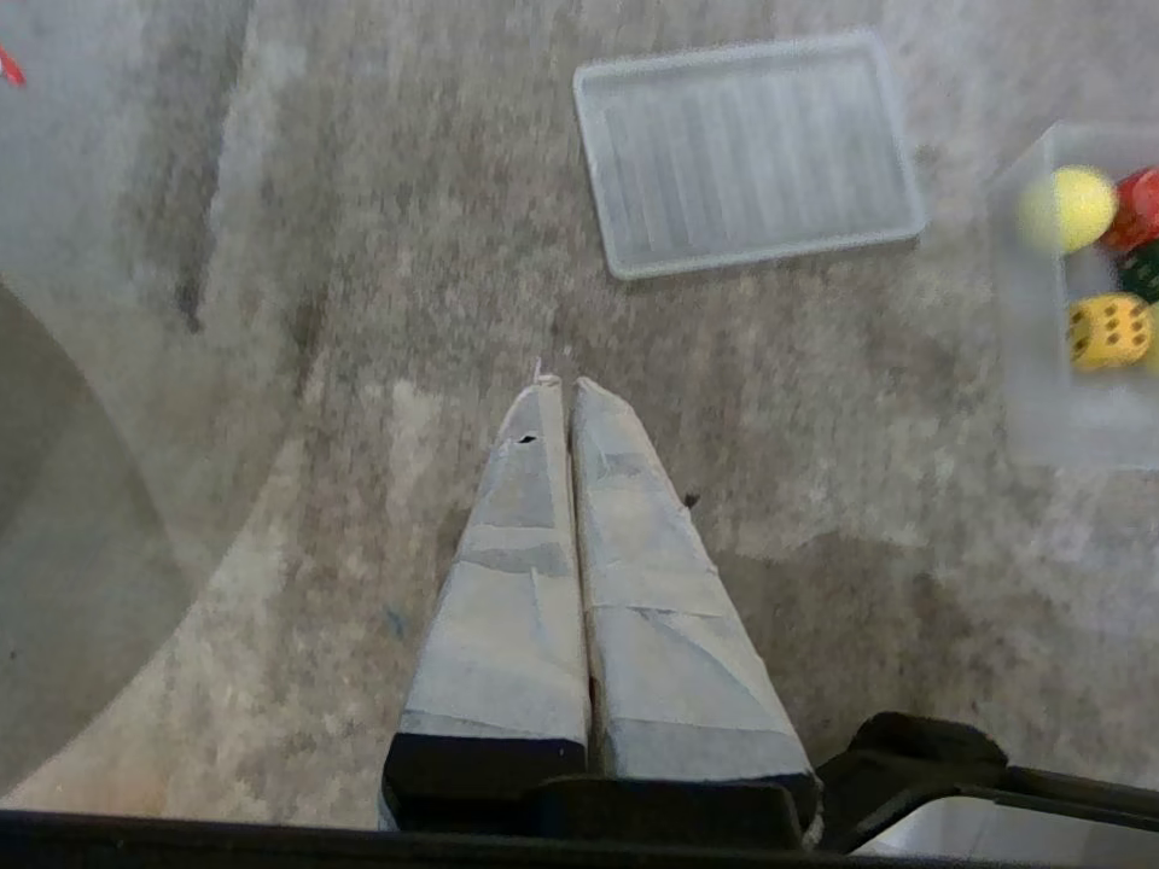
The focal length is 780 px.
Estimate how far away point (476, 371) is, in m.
0.62
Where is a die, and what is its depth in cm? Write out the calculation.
Pixel: (1110, 318)
Endpoints: (1104, 295), (1115, 367)
Size in pixels = sqrt((1115 - 1104)**2 + (367 - 295)**2) = 73 px
True size ~ 5.6 cm
Distance = focal length * true size / size in pixels = 780 * 5.6 / 73 = 59.8 cm
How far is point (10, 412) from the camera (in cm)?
60.2
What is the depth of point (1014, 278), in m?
0.64
